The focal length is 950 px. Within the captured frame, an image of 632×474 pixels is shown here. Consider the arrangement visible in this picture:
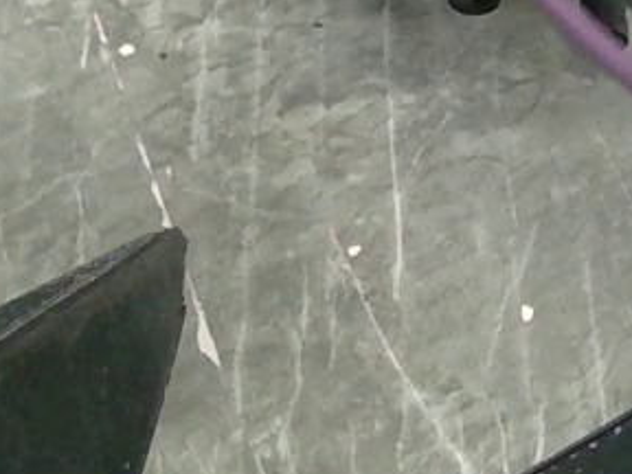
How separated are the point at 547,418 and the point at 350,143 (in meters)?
0.18

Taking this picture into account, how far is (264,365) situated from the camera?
0.44 m

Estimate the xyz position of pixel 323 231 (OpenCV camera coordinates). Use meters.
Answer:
(0.006, -0.003, 0.473)

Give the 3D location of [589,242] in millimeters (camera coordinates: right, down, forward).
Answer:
(162, 4, 546)

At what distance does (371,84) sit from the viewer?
51.2 cm

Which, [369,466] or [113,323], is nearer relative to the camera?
[113,323]

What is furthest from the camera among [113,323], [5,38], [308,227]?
[308,227]

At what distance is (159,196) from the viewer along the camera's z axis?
1.447 ft

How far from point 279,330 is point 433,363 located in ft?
0.27

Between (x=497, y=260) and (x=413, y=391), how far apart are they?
0.09 m

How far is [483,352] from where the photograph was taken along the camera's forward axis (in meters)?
0.49

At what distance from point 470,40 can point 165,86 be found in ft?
0.63

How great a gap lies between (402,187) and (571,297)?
11.9 cm

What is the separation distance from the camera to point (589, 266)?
54.1 centimetres

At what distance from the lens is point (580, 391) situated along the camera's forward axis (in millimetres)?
511

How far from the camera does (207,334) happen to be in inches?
17.03

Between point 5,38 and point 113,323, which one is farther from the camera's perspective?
point 5,38

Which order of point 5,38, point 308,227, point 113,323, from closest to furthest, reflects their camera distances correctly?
point 113,323 → point 5,38 → point 308,227

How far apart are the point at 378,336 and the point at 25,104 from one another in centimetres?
19.0

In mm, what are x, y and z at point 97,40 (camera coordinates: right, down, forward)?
(-97, -91, 451)

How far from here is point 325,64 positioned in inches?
19.78

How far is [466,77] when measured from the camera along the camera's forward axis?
0.54 m
